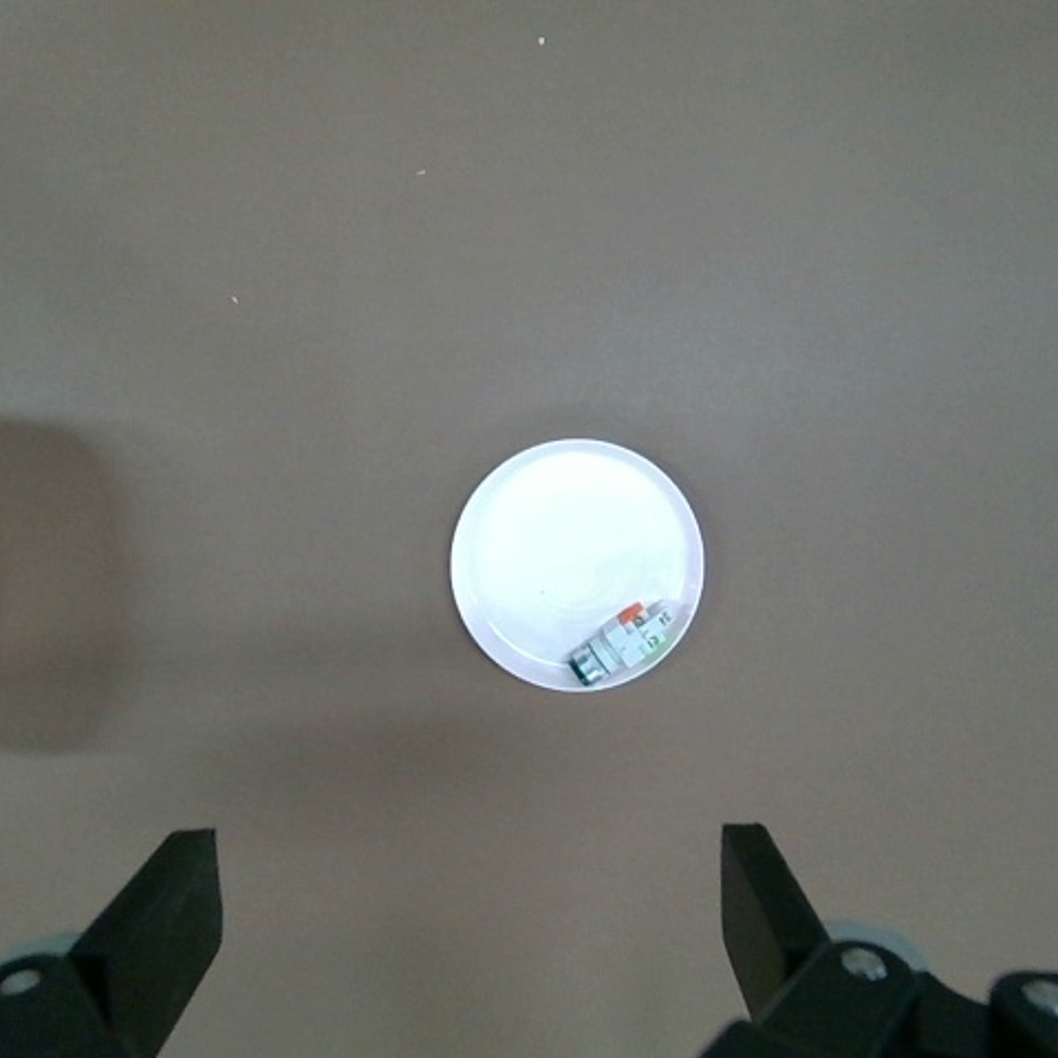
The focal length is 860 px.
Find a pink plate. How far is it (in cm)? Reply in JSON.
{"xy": [547, 554], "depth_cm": 63.6}
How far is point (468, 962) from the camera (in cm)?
65.9
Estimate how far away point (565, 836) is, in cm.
65.1
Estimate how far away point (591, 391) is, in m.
0.63
